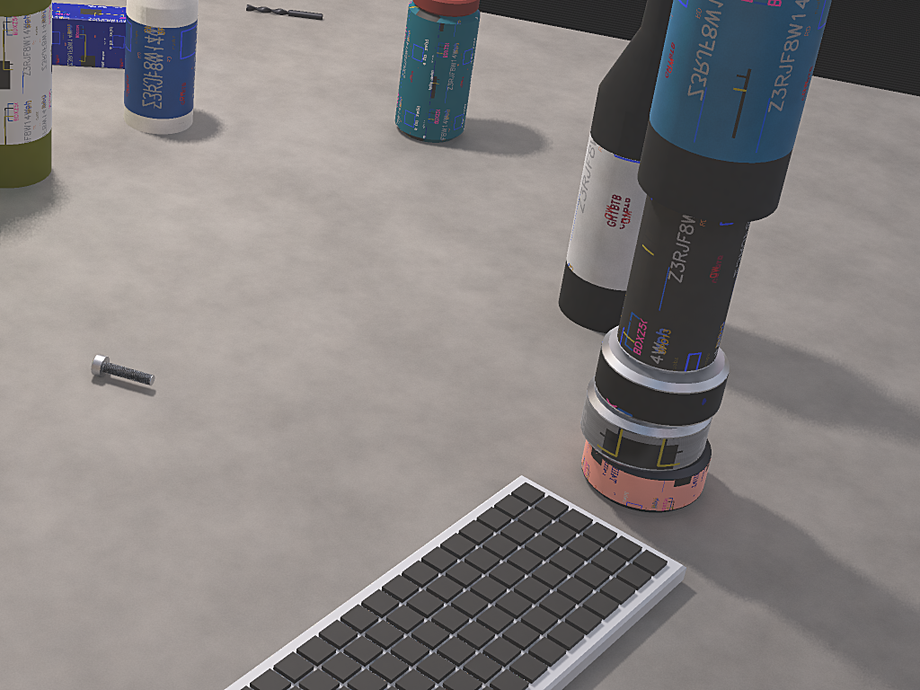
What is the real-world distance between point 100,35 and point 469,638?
0.84 meters

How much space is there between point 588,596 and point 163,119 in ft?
2.23

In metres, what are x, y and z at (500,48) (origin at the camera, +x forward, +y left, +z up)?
(1.777, -0.043, 0.312)

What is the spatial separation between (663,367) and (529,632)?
0.20 m

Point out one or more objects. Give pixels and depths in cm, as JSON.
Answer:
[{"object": "can", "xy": [679, 289], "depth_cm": 104.5}]

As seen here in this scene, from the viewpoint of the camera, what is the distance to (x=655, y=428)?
1.09 m

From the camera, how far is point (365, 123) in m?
1.58

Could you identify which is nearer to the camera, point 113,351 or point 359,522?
point 359,522

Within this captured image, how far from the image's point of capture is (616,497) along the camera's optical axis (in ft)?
3.69

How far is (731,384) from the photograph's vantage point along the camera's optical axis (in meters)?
1.28

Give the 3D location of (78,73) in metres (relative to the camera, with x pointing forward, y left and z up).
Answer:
(1.591, 0.359, 0.256)

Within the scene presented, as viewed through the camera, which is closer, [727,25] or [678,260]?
[727,25]

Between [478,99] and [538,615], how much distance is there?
0.77 m

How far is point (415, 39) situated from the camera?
1513 mm

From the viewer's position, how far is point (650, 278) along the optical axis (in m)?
1.05

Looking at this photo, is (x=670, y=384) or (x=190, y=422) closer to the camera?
(x=670, y=384)

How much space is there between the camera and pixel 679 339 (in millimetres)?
1063

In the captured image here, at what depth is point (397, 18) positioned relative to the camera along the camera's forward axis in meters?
1.81
